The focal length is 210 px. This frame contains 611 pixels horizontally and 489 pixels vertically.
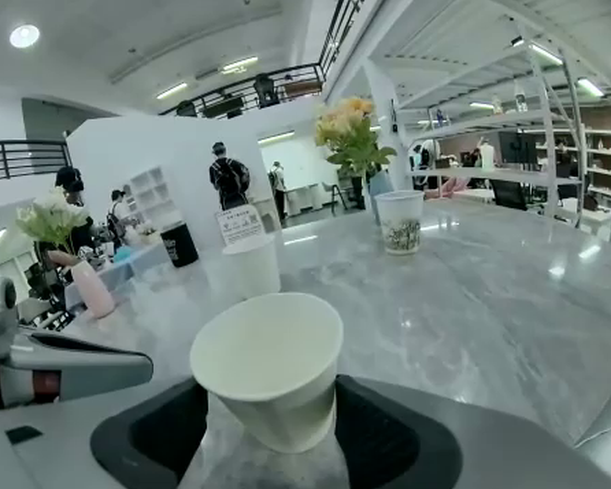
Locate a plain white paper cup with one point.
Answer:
[271, 369]

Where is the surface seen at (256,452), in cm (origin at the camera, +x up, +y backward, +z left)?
(-11.9, -8.1, 2.3)

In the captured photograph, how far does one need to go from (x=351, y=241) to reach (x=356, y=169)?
0.18m

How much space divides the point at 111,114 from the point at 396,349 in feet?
22.59

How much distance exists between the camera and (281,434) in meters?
0.07

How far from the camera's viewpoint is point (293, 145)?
508.4cm

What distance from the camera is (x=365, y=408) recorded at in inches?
2.38

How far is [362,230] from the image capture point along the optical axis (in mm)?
485

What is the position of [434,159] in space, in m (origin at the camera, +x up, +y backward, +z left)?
(1.175, -2.627, -1.771)

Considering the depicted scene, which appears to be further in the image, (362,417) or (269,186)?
(269,186)

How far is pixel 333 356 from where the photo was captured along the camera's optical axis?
0.222ft

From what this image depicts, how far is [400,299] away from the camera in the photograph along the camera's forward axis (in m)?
0.21

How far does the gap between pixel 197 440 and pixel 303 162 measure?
5.61m

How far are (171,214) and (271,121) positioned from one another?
3.11m

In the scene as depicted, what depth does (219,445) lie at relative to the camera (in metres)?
0.09

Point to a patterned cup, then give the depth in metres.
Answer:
(399,221), 0.297 metres

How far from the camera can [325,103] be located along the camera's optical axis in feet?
15.06

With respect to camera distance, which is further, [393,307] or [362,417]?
[393,307]

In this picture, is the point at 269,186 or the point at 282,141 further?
the point at 282,141
